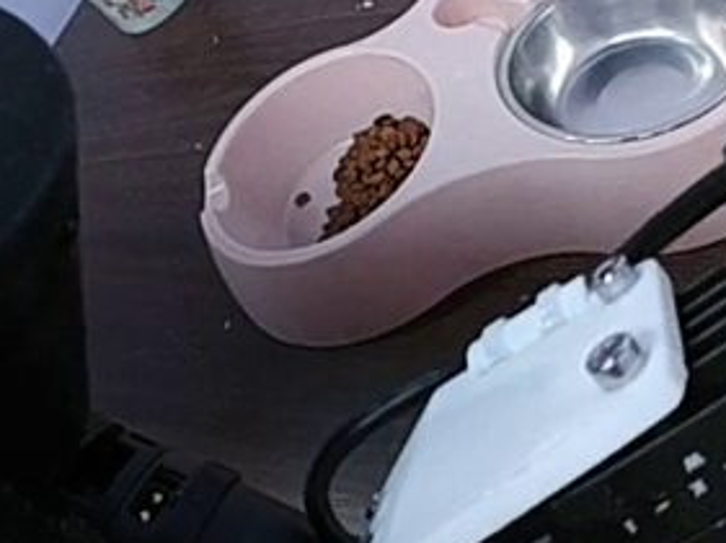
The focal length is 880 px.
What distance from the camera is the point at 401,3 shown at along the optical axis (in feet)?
1.780

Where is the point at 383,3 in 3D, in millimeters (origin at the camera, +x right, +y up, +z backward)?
(13, 173, -551)

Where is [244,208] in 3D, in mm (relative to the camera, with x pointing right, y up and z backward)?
(-61, 33, -452)

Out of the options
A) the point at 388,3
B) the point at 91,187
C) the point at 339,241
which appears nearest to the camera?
the point at 339,241

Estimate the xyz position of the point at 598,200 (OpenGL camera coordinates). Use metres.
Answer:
(0.095, 0.030, -0.350)

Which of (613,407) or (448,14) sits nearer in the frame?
(613,407)

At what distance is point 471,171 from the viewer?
1.189ft

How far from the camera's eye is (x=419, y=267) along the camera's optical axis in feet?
1.265

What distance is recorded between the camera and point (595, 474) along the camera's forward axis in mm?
100

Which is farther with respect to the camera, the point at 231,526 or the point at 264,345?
the point at 264,345

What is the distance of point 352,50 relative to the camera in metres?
0.447

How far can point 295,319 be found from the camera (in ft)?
1.338

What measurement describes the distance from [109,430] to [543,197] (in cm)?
24.9

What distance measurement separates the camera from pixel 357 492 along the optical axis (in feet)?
1.185

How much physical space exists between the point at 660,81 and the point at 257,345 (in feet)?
0.774

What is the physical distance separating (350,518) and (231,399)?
0.330 ft

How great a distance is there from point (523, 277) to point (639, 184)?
0.072 meters

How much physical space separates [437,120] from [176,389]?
192 mm

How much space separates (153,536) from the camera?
135mm

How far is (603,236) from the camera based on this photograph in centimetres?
36.3

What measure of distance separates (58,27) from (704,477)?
2.800ft

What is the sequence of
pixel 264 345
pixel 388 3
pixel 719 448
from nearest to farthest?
1. pixel 719 448
2. pixel 264 345
3. pixel 388 3

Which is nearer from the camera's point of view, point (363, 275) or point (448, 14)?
point (363, 275)
